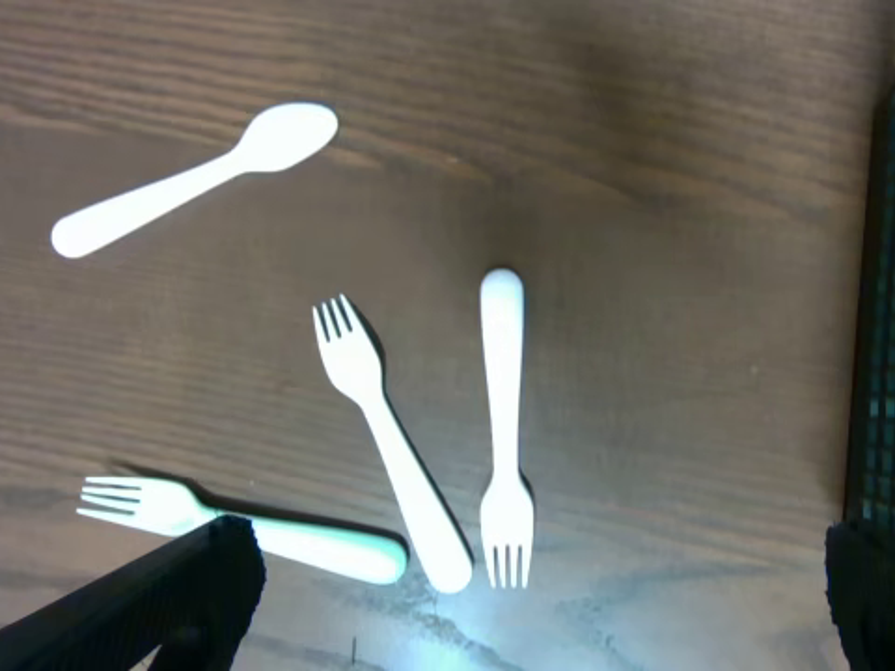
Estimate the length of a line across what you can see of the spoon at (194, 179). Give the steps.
Real size ~ 16.1 cm
Endpoints: (57, 249), (330, 112)
Size in pixels = sqrt((330 - 57)**2 + (249 - 112)**2) = 305 px
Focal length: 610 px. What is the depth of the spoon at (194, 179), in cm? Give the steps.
Depth = focal length * real size / size in pixels = 610 * 16.1 / 305 = 32.2 cm
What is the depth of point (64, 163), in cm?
32.1
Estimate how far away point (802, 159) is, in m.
0.328
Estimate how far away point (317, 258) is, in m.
0.317
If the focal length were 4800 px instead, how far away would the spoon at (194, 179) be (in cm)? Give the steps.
Depth = focal length * real size / size in pixels = 4800 * 16.1 / 305 = 253.4 cm
